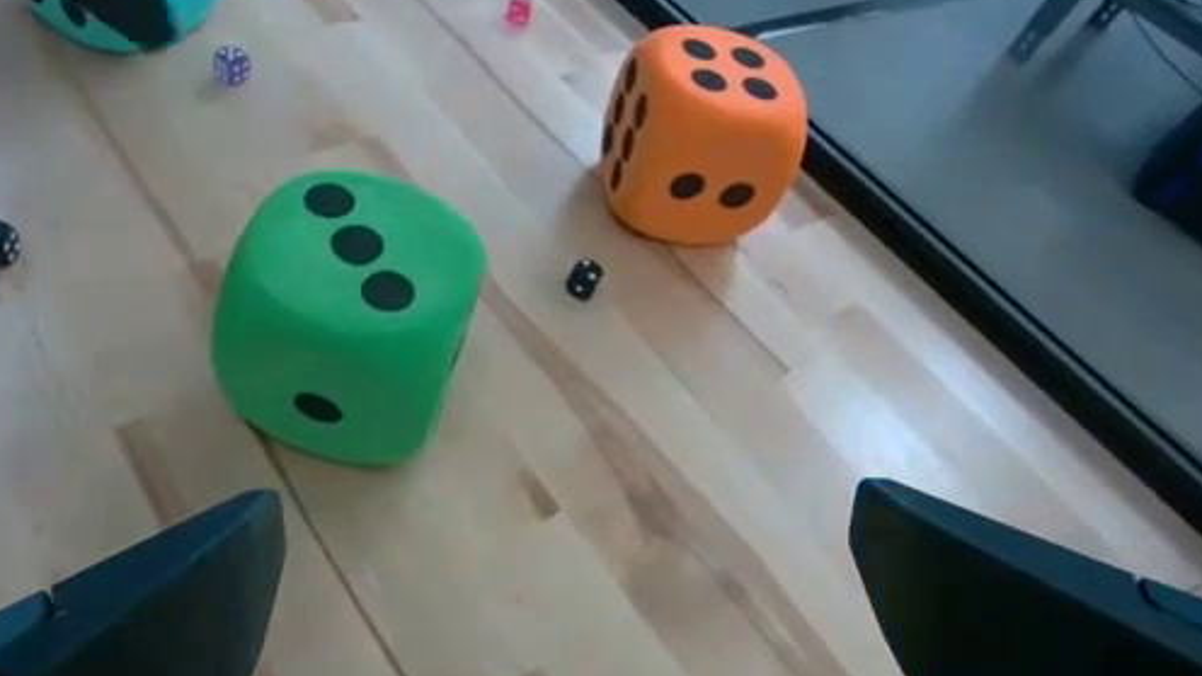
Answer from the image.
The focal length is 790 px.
range to the orange die seen at [706, 107] (inches): 13.9
the bright green die seen at [357, 262] depth from viewpoint (inches): 10.1
the bright green die seen at [357, 262] grasp width (inches): 3.0
the orange die seen at [706, 107]–the bright green die seen at [357, 262] distance (inches): 7.4
